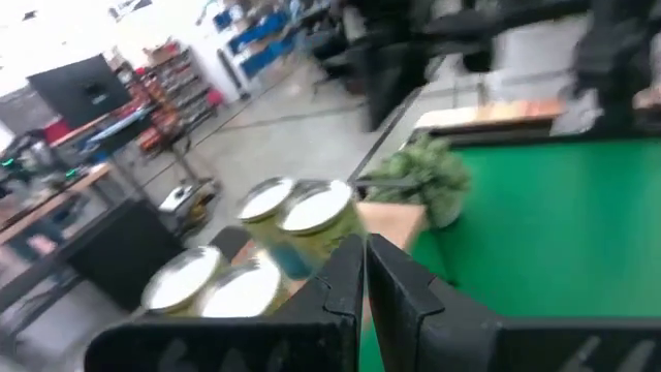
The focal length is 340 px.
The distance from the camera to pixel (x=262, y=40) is 226.8 inches.
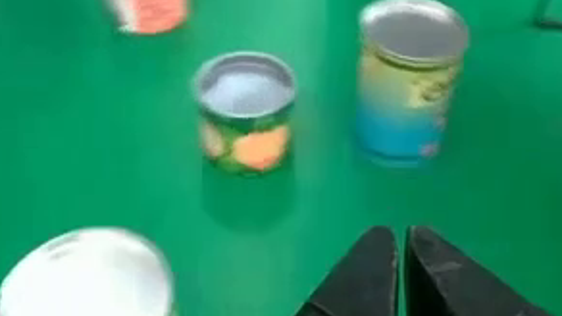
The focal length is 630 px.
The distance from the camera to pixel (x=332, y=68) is 20.1 inches.
